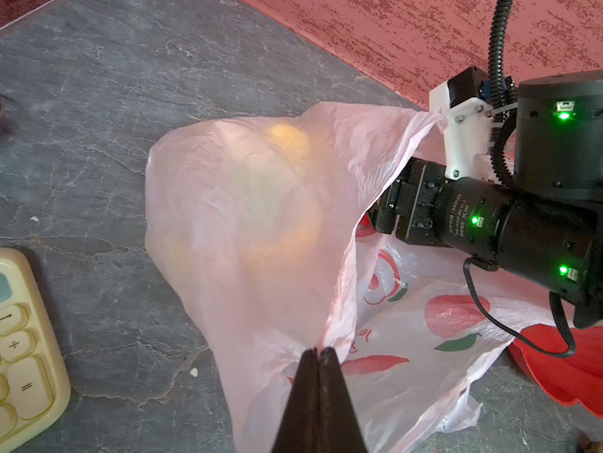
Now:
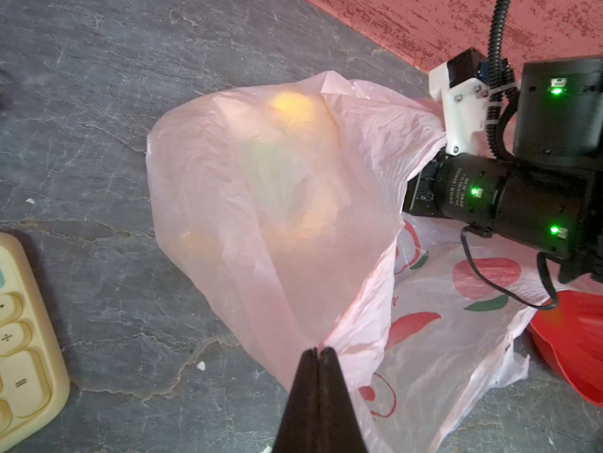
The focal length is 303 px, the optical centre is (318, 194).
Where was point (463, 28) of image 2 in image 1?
[438, 58]
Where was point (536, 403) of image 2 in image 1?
[510, 406]
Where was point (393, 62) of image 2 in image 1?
[375, 88]
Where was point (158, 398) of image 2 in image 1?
[153, 403]
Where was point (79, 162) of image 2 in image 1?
[80, 182]
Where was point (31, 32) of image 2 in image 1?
[37, 62]
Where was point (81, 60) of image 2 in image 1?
[83, 88]
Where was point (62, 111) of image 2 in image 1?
[65, 135]
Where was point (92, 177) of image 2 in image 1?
[92, 196]
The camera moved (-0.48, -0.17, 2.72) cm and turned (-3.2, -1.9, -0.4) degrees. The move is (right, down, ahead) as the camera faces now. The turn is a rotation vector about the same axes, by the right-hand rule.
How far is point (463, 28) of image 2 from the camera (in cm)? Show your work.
Match in image 1: (438, 58)
Lens distortion: small, but non-square pixels can throw off triangulation
Depth by eye ≈ 54.9 cm
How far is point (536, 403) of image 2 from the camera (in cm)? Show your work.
Match in image 1: (510, 406)
Lens distortion: small, but non-square pixels can throw off triangulation
Depth by eye ≈ 35.1 cm
